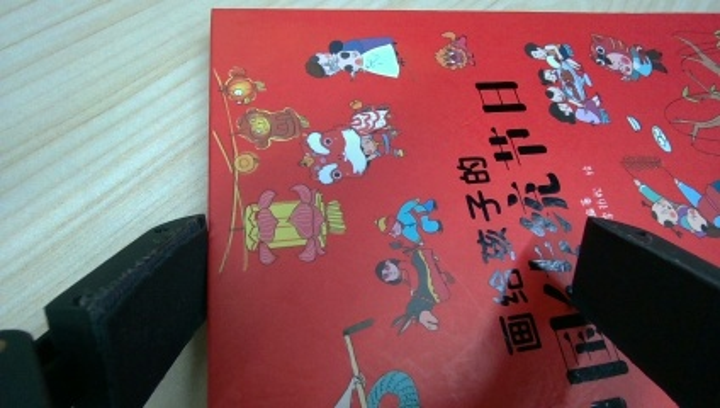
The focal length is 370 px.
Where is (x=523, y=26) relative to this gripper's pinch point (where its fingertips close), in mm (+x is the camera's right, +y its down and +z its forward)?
(46, -67, 12)

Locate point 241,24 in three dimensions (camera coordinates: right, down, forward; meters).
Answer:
(-0.034, -0.052, 0.106)

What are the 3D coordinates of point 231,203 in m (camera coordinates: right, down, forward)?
(-0.029, 0.000, 0.085)

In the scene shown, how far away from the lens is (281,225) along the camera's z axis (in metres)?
0.085

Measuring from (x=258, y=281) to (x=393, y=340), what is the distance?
0.031 meters

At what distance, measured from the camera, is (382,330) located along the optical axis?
0.256 ft

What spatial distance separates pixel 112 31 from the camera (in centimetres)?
12.5

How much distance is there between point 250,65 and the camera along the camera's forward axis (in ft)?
0.331

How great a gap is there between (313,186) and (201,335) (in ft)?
0.137

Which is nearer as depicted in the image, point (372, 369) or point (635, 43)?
point (372, 369)

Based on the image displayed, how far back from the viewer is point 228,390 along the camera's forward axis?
0.233 ft

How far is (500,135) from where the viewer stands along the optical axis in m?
0.101

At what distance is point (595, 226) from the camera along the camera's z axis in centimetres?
7.8

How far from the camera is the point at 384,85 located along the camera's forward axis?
103mm

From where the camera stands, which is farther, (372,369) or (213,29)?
(213,29)

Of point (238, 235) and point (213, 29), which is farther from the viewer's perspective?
point (213, 29)

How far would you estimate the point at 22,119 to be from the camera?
0.354 feet

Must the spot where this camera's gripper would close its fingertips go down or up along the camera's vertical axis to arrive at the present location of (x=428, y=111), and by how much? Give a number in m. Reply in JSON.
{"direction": "up", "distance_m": 0.032}

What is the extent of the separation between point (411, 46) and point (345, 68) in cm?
2.3

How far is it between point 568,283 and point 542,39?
0.270 feet

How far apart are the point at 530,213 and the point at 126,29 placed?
14.2 centimetres

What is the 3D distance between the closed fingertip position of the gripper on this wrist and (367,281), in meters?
0.034

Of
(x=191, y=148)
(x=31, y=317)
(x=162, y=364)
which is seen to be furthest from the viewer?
(x=191, y=148)

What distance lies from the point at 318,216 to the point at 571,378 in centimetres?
6.6

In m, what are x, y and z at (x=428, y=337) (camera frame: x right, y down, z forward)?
(0.015, 0.029, 0.079)

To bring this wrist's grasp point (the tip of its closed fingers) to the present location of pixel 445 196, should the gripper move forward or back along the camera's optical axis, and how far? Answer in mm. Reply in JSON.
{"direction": "back", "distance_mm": 20}

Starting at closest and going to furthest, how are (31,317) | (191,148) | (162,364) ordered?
(162,364) < (31,317) < (191,148)
